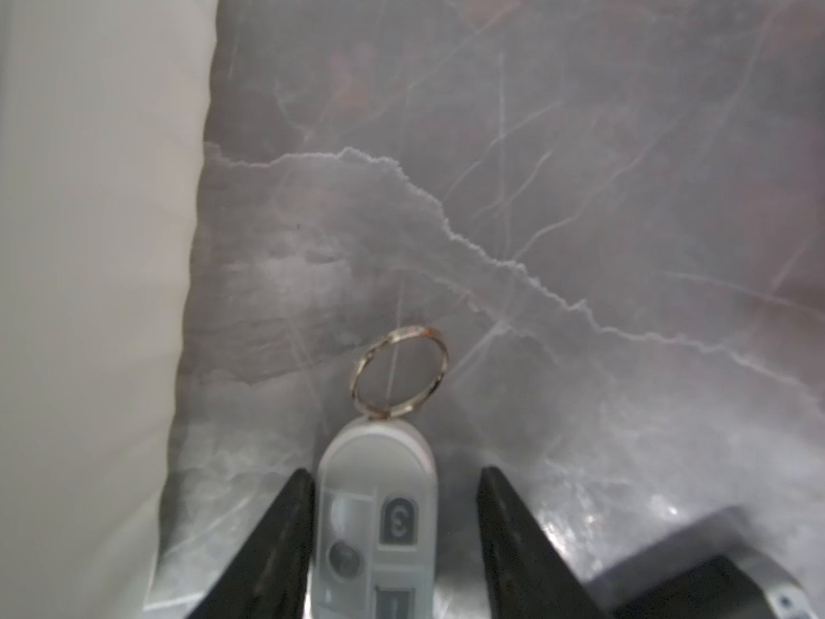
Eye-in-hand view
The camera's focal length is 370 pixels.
Q: Poking the car key located at (376, 529) so it drifts toward the dark silver-rimmed fob located at (701, 586): right or left side, as the camera sees it?
A: Left.
Q: If tape were laid horizontally from the left edge of the picture, which would it reach using less tape, the car key located at (376, 529) or the dark silver-rimmed fob located at (701, 586)?
A: The car key.
